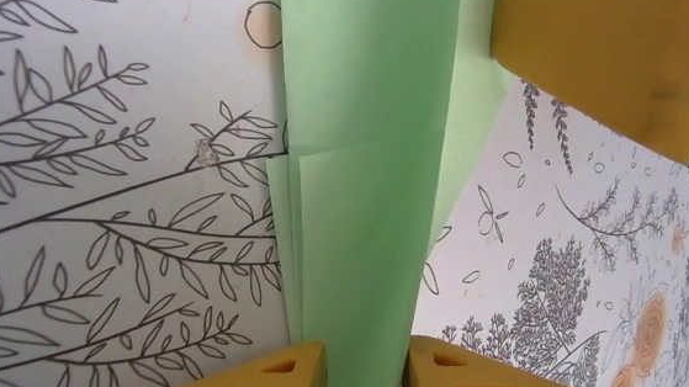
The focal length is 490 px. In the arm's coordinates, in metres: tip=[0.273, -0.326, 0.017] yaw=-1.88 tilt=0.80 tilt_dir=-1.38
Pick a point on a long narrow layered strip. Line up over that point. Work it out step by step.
Long narrow layered strip: pixel (366, 107)
Where the gripper would land: (364, 362)
Gap right in the picture ~ 0.001 m
Gap up in the picture ~ 0.049 m
Picture right, in the arm's axes = (cos(yaw), sin(yaw)) = (cos(-1.88), sin(-1.88)) = (-0.304, -0.953)
Picture up, in the arm's axes = (-sin(yaw), cos(yaw)) = (0.953, -0.304)
Move = gap right * picture right + gap up * picture up = 0.001 * (-0.304, -0.953) + 0.049 * (0.953, -0.304) = (0.046, -0.016) m
Goal = tip + move = (0.273, -0.326) + (0.046, -0.016) = (0.319, -0.342) m
Distance to move = sqrt(0.046**2 + (-0.016)**2) = 0.049 m
Already lined up (within 0.02 m)? 0.049 >= 0.02, so no
